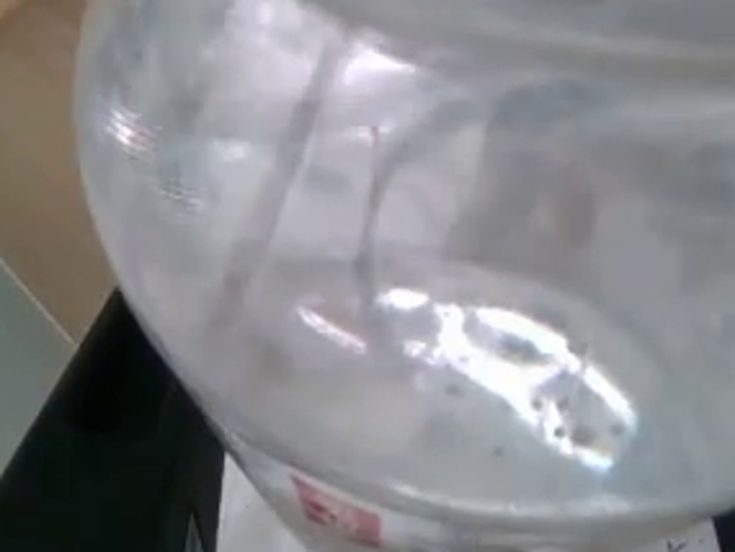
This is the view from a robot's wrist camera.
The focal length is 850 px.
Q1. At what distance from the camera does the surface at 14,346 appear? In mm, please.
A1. 1360 mm.

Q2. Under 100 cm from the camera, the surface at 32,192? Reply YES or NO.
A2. YES.

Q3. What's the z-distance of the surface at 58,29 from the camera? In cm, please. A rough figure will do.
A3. 56 cm.

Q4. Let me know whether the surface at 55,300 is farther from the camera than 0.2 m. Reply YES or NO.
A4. YES.

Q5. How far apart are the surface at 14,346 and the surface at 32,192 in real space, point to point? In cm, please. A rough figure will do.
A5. 96 cm.

